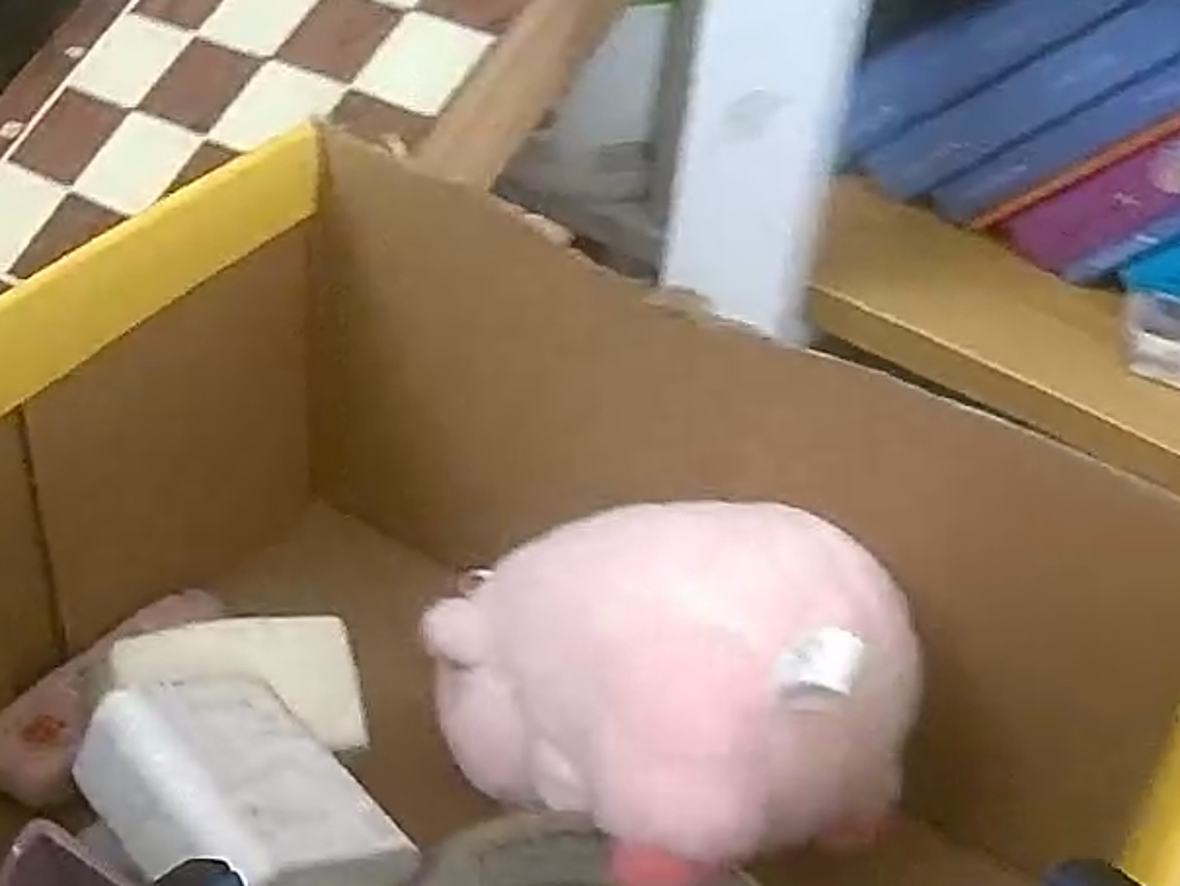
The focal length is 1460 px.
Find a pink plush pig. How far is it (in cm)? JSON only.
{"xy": [689, 676], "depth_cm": 25.6}
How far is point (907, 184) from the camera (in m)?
0.47
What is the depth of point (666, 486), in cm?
32.5
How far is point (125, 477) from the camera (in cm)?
31.6
